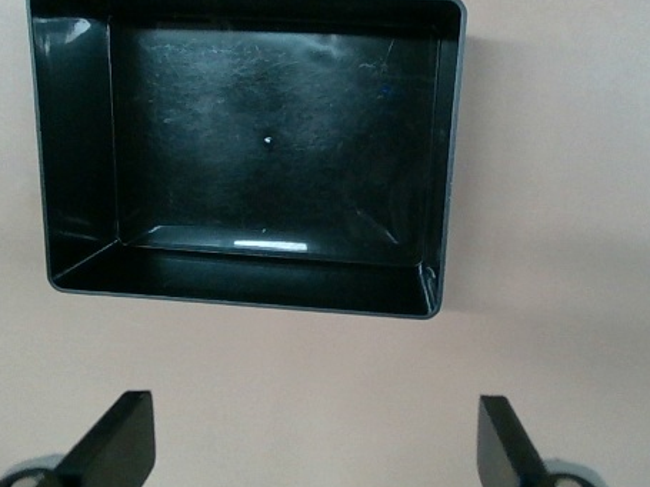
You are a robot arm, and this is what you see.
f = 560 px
For the jaws to reach the black box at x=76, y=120, they need to travel 22.1 centimetres to the left, 9.8 centimetres up and 30.9 centimetres forward.
